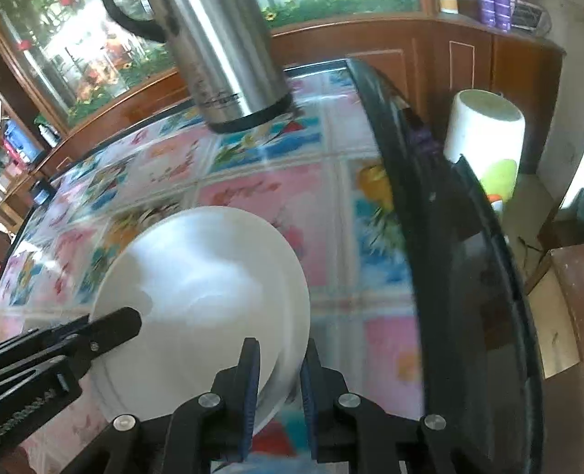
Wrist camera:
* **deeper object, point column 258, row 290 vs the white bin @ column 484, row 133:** The white bin @ column 484, row 133.
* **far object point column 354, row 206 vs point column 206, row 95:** Point column 206, row 95.
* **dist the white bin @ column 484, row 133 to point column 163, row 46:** 1239 mm.
